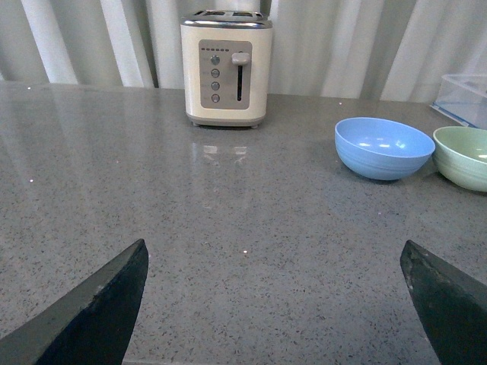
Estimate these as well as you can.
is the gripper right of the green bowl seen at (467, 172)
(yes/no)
no
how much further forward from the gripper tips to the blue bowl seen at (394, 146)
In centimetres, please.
35.2 centimetres
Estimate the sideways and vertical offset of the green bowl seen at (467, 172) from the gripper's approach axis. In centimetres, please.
28.1 centimetres to the right, 10.9 centimetres down
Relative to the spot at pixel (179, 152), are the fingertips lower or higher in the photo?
lower
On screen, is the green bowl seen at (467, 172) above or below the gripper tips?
above
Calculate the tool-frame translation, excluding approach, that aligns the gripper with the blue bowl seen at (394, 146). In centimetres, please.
22.2 centimetres to the right, 10.7 centimetres down
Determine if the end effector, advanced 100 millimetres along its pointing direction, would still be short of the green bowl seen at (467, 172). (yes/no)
yes
